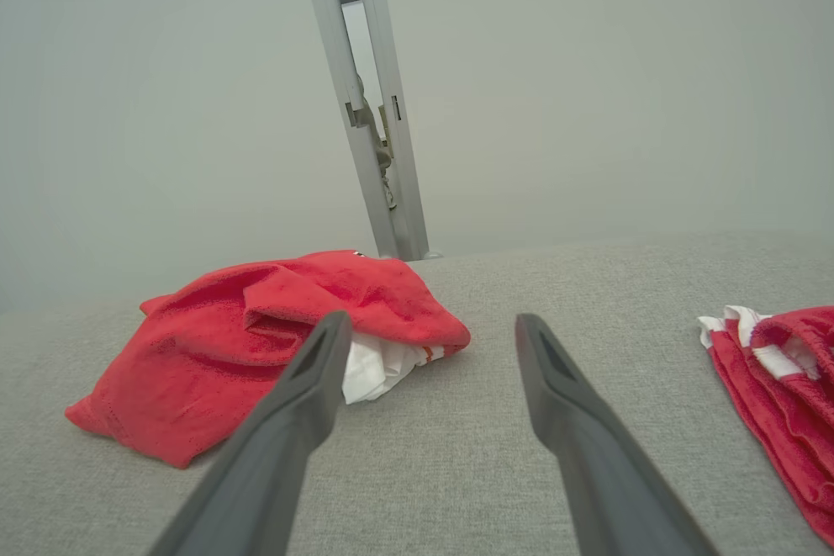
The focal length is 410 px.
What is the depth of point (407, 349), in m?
0.266
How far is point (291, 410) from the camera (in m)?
0.079
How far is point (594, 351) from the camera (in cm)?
27.0
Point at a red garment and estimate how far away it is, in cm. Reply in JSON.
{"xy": [257, 342], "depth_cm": 23.7}
